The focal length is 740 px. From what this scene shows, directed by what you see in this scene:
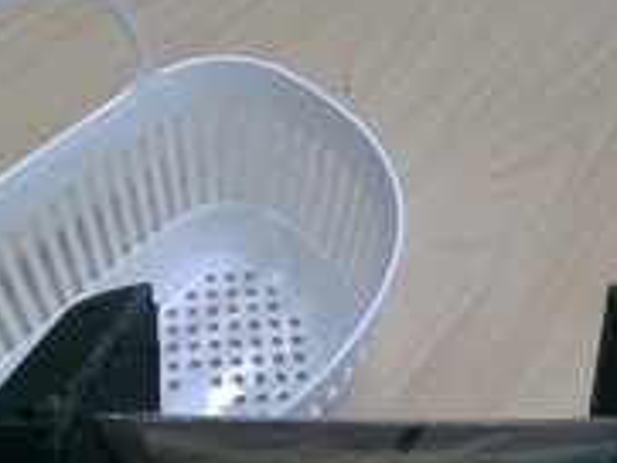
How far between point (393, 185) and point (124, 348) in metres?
0.152

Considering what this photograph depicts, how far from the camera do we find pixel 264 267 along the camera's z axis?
0.324 metres

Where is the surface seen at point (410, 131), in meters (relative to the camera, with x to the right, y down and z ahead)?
(0.054, -0.052, 0.394)

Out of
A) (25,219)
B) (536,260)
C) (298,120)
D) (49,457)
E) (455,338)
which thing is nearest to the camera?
(49,457)

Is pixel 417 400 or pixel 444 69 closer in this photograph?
pixel 417 400

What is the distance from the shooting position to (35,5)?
0.435 metres

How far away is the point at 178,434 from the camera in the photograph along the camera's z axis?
64 mm

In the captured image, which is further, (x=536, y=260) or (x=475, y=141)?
(x=475, y=141)

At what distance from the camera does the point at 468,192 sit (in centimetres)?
37.0

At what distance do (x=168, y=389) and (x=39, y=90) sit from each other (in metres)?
0.192

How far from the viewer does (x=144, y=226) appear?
28.7 cm

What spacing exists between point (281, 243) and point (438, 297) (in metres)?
0.075

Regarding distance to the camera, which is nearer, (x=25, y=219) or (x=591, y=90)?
(x=25, y=219)

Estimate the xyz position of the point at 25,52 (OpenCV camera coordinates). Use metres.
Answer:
(-0.154, -0.097, 0.409)

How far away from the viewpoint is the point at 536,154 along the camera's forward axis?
391 mm

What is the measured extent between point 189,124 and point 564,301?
0.184m

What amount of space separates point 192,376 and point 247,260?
0.059 metres

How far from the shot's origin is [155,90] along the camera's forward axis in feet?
0.831

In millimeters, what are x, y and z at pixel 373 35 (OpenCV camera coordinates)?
(38, -114, 442)

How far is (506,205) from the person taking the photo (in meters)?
0.366

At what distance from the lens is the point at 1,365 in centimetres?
25.6

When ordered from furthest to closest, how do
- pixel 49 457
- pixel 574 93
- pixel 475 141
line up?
pixel 574 93, pixel 475 141, pixel 49 457

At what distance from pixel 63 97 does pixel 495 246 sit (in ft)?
0.766
